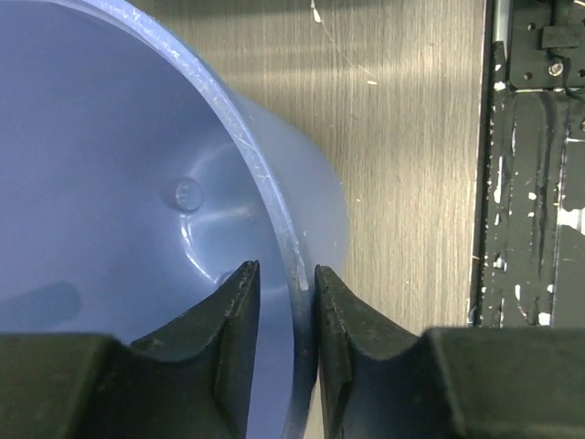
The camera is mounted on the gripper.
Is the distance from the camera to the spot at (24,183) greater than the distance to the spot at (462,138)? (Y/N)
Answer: N
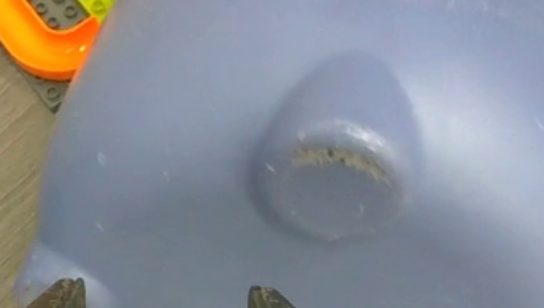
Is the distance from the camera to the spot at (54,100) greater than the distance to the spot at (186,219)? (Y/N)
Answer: Y
